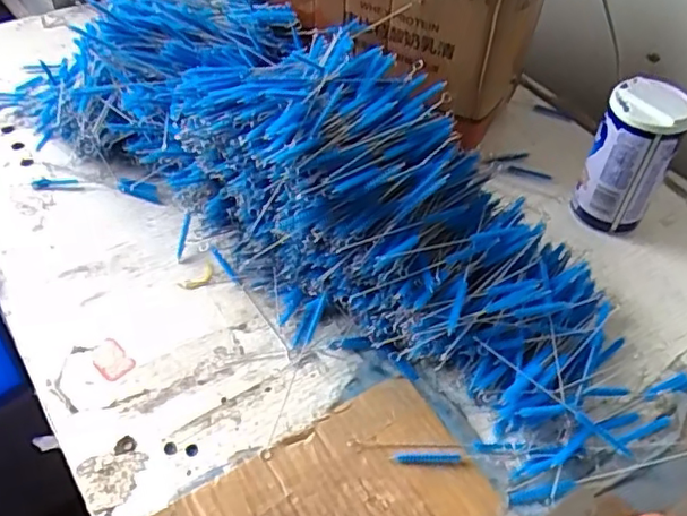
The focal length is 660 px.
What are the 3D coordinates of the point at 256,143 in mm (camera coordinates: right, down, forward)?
(-63, -83, 478)

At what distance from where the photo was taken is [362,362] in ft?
1.633

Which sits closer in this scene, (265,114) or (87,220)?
(265,114)

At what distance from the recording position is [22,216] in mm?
601

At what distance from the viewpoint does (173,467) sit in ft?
1.447

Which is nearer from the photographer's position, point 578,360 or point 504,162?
point 578,360

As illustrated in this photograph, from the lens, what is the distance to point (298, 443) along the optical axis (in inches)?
17.75

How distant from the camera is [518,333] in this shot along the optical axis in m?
0.482

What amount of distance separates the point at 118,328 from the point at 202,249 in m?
0.094

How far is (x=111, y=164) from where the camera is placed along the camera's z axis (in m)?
0.642

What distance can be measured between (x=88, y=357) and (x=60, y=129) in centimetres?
24.6

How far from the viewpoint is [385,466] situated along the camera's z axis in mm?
440

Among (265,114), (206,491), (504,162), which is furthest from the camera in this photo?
(504,162)

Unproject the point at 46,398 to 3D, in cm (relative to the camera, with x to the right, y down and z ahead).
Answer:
(-21.1, 10.0, 47.3)

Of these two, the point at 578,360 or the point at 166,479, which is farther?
the point at 578,360

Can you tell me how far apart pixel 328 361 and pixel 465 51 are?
0.295m

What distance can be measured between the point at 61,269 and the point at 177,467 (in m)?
0.216

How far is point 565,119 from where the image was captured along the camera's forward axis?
72.2 centimetres

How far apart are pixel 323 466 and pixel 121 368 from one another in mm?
169

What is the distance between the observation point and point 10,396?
0.674 meters

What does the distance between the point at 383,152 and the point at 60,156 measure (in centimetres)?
34.1

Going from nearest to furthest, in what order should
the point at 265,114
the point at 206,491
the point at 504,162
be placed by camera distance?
the point at 206,491
the point at 265,114
the point at 504,162

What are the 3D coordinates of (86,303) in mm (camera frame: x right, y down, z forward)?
(-207, 37, 536)
